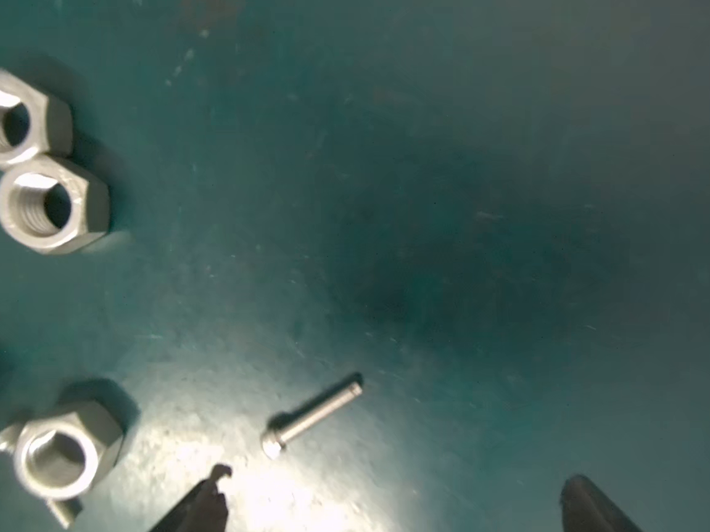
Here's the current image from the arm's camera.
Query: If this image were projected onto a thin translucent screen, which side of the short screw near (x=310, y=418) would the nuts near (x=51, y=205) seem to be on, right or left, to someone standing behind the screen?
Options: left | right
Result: right
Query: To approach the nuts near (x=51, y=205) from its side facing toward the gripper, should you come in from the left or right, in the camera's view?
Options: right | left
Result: right
